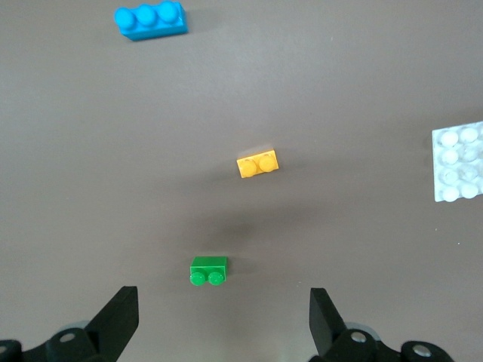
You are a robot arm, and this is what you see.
<question>Which side of the yellow block at (262, 162) is the blue three-stud brick at (146, 22) on, left or right?</question>
<answer>Left.</answer>
<question>To slide the blue three-stud brick at (146, 22) horizontally in the image until it touches the yellow block at (262, 162), which way does the blue three-stud brick at (146, 22) move, right or left?</question>
<answer>Right.</answer>
<question>When a scanner sweeps this picture from top to bottom, does it reach the green two-stud brick at (207, 268) earlier than the blue three-stud brick at (146, 22)?</question>
<answer>No.</answer>
